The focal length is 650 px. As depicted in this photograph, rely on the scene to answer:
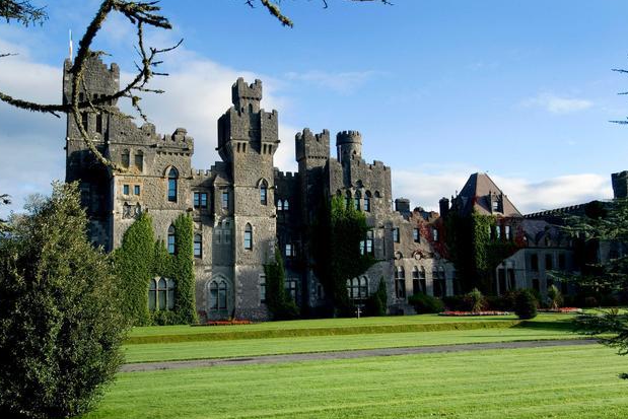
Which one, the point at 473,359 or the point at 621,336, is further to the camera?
the point at 473,359

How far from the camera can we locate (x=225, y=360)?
21272 millimetres

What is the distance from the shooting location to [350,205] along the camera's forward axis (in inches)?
1925

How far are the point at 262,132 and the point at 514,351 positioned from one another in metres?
29.0

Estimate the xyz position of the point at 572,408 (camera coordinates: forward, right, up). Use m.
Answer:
(12.51, 4.99, -3.83)

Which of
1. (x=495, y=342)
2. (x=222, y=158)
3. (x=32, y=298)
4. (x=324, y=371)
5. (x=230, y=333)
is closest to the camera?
(x=32, y=298)

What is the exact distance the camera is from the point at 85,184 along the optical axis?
144ft

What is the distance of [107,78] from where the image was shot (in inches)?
1751

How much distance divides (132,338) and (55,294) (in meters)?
17.5

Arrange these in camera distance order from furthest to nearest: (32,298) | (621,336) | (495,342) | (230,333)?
(230,333)
(495,342)
(32,298)
(621,336)

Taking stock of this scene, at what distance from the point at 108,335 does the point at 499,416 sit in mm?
7694

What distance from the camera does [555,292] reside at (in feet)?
158

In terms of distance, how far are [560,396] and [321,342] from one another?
1481 cm

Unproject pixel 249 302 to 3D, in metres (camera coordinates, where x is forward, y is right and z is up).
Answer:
(45.20, -4.50, -6.48)

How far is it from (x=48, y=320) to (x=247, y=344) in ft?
51.8

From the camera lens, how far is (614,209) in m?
9.48

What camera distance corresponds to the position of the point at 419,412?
490 inches

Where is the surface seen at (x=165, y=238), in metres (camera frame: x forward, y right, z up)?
(43.00, -9.77, -1.94)

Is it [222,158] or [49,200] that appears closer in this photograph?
[49,200]

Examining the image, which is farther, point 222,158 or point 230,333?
point 222,158

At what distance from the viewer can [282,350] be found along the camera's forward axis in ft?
79.0

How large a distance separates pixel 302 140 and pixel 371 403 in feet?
128

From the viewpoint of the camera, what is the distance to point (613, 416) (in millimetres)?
11787
